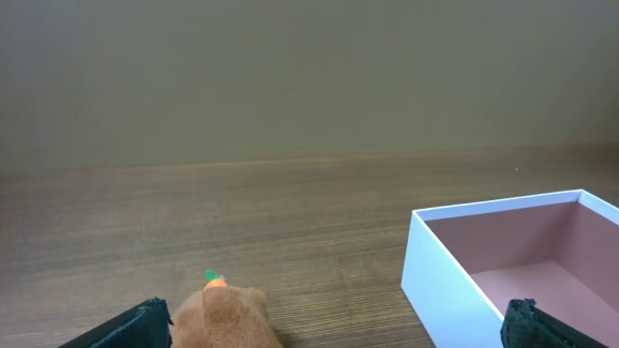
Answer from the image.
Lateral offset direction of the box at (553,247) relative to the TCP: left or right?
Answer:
right
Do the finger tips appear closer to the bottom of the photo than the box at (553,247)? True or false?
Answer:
true
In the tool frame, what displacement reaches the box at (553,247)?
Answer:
right 234 millimetres, down 145 millimetres and forward 239 millimetres
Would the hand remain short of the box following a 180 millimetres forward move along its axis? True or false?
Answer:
true
